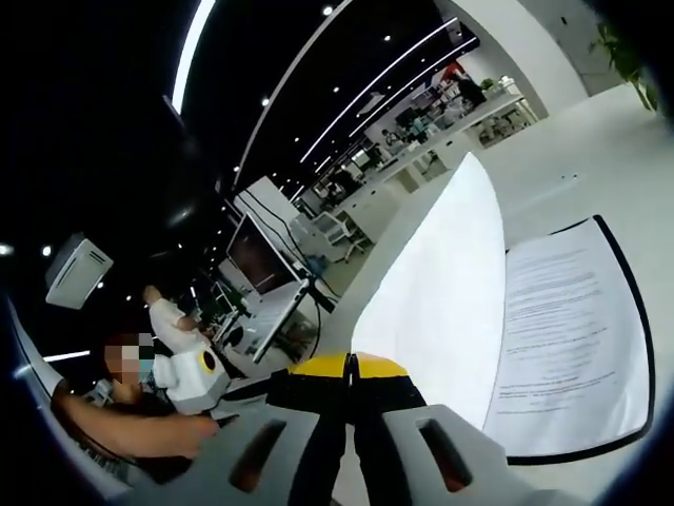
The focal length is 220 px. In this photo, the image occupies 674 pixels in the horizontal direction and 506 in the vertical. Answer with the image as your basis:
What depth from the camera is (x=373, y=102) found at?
16.444 feet

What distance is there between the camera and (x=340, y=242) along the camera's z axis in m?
3.461

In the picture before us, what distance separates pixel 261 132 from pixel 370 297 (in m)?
3.964

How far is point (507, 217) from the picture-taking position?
368mm

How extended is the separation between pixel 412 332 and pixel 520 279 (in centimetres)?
21.5

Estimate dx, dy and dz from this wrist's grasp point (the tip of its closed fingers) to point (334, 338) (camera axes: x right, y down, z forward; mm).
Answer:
(-33, 138, 398)

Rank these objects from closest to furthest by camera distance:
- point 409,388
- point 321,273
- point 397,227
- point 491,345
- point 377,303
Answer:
point 409,388
point 377,303
point 491,345
point 397,227
point 321,273

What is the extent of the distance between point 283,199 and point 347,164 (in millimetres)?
1827

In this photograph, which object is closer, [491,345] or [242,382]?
[491,345]

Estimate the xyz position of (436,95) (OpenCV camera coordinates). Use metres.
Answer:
(1.951, -3.503, 3.554)

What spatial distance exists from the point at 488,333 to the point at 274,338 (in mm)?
449

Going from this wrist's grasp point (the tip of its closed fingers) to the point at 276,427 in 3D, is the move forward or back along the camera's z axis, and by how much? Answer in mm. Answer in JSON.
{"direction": "back", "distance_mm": 73}

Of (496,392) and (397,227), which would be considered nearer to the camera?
(496,392)

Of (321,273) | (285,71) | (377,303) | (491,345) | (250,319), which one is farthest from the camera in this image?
(321,273)

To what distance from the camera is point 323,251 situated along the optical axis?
12.310ft

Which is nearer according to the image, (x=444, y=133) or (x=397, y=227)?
(x=397, y=227)

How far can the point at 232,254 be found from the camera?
2.445 ft

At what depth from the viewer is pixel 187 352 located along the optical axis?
17.1cm

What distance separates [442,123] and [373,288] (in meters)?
3.325

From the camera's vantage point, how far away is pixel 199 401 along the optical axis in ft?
0.484

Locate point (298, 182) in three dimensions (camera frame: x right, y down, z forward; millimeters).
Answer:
(-1223, -1932, 5416)

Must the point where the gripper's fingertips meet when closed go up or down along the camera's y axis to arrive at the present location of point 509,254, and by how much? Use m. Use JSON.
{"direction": "up", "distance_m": 0.067}

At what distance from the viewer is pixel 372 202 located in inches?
105.44

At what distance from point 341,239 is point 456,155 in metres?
2.072

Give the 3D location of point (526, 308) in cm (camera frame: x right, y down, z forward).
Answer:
(21.8, 6.1, 19.9)

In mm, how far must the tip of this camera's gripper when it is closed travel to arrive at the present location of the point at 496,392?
171

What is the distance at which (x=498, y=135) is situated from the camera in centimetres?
276.5
